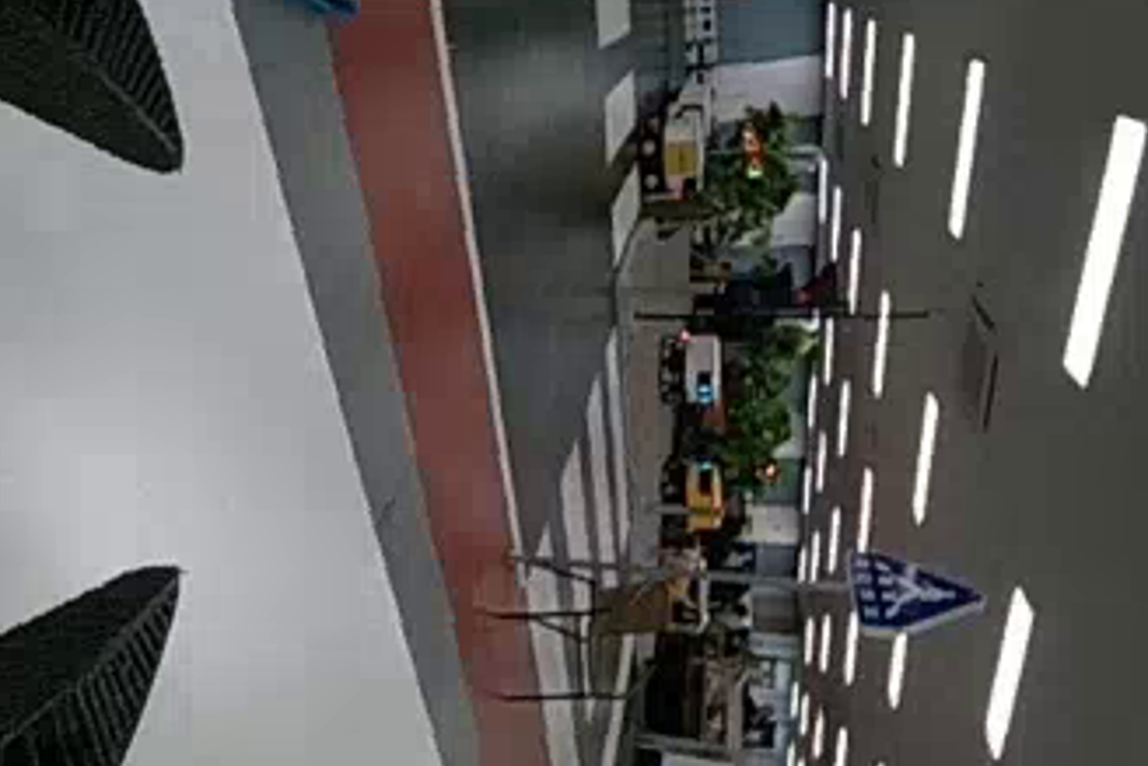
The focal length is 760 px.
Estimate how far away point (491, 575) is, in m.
3.396
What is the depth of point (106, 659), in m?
0.152
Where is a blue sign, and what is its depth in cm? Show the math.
Location: (911, 599)
Opposite edges: (852, 594), (981, 594)
Size in pixels = 981 - 852 = 129 px
Real size ≈ 48.8 cm
Distance = focal length * real size / size in pixels = 760 * 48.8 / 129 = 287.5 cm
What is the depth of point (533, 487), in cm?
400.9
